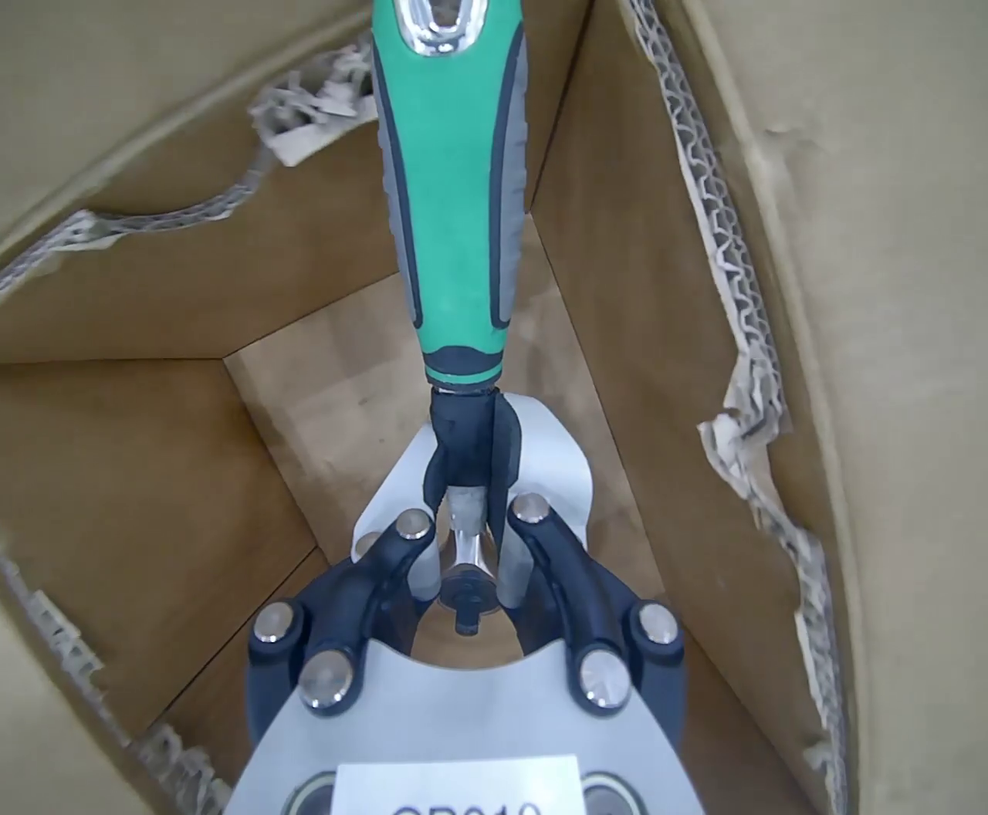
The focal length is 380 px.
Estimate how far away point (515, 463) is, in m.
0.09
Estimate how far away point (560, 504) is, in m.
0.09
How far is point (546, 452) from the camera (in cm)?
9.4
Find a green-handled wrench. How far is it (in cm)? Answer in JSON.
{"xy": [451, 77], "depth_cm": 5.8}
